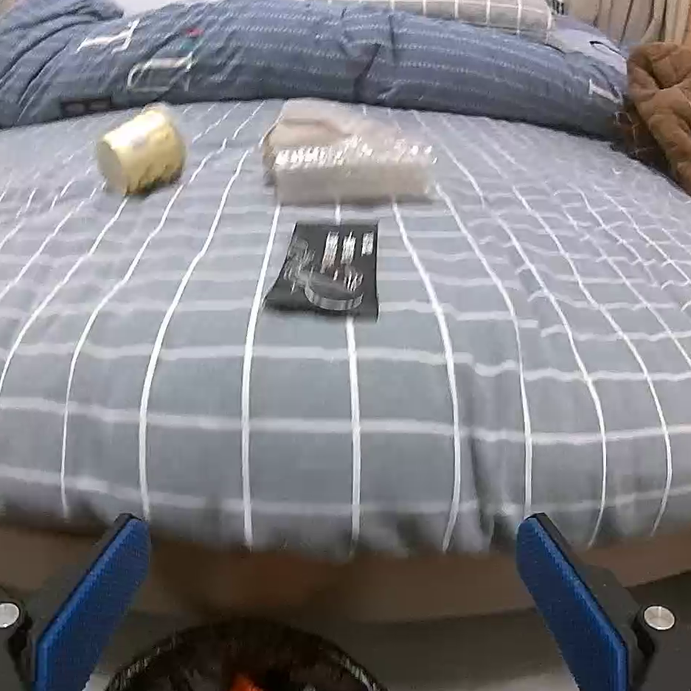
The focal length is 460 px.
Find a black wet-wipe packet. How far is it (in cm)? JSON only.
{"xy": [327, 272], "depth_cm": 26.2}
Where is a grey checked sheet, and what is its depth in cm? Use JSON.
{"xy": [24, 342], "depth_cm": 22.0}
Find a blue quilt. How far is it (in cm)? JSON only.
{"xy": [66, 52], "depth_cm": 67.8}
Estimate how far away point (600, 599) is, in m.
0.070
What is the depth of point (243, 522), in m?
0.199
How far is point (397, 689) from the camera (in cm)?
52.9
